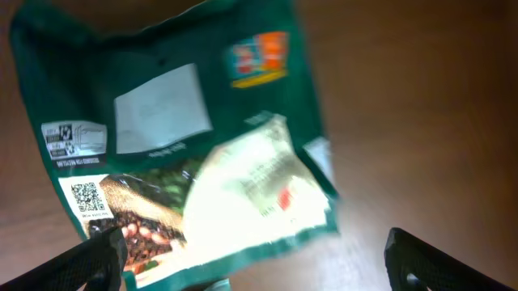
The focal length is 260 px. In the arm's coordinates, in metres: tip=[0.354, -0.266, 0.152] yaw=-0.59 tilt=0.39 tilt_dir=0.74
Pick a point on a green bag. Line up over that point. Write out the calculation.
Green bag: pixel (186, 145)
Where the gripper would land: (244, 186)
Error right in the picture ~ -0.037 m
Error up in the picture ~ 0.030 m
Picture right, in the arm's axes = (cos(yaw), sin(yaw)) = (cos(-0.59), sin(-0.59)) = (0.831, -0.556)
Picture up, in the arm's axes = (-sin(yaw), cos(yaw)) = (0.556, 0.831)
Move = error right * picture right + error up * picture up = -0.037 * (0.831, -0.556) + 0.030 * (0.556, 0.831) = (-0.014, 0.046) m
New position = tip + move = (0.354, -0.266) + (-0.014, 0.046) = (0.340, -0.220) m
Length of the move = sqrt((-0.014)**2 + 0.046**2) = 0.048 m
Lined up to begin with (within 0.02 m)? 0.048 >= 0.02, so no
